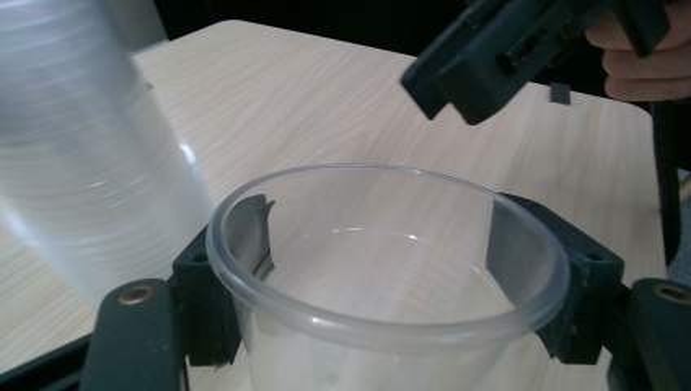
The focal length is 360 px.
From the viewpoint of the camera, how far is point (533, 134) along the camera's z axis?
339 mm

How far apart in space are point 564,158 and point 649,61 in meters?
0.171

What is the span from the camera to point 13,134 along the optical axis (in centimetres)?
11.0

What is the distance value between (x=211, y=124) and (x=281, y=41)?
225mm

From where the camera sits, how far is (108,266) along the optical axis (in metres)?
0.149

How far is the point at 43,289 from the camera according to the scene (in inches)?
8.54

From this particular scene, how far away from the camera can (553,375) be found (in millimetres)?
181

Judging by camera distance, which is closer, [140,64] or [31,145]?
[31,145]

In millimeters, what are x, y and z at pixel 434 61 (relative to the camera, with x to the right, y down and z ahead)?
(37, -57, 150)

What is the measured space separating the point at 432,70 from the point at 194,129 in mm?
268

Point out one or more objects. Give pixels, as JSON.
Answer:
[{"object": "single clear cup", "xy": [383, 334]}]

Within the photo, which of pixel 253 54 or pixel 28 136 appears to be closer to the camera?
pixel 28 136

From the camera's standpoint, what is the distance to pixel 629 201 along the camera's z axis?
27.3cm

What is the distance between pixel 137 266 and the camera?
6.04 inches

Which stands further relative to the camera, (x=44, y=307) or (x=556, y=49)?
(x=44, y=307)

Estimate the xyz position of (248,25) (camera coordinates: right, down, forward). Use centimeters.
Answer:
(-15.6, -27.4, 56.5)

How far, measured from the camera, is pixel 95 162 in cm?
12.5

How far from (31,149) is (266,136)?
0.752 feet
